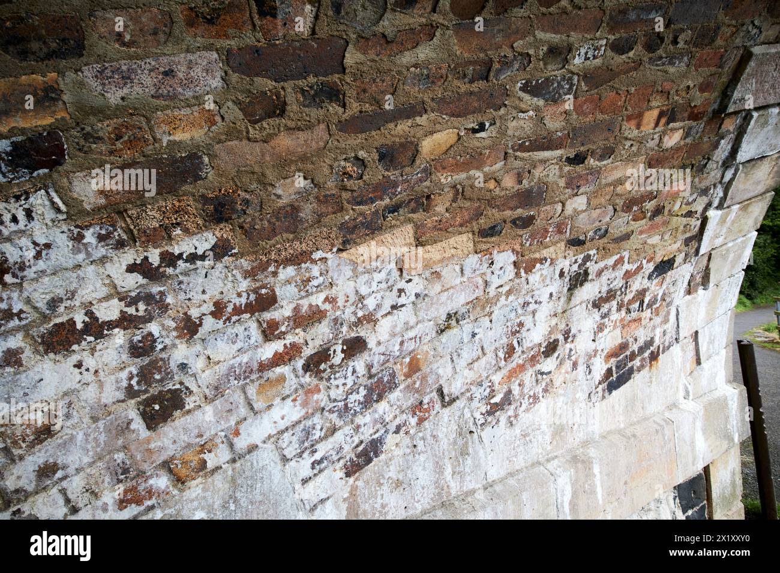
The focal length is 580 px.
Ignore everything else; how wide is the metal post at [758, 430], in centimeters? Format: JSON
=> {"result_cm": 8.1}
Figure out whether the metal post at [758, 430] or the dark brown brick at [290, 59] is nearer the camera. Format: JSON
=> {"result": "dark brown brick"}
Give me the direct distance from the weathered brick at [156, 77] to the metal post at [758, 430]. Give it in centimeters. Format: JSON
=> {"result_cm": 325.0}
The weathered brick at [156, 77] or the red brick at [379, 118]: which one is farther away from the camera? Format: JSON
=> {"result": "red brick"}
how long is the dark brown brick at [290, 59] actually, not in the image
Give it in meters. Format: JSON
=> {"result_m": 0.213}
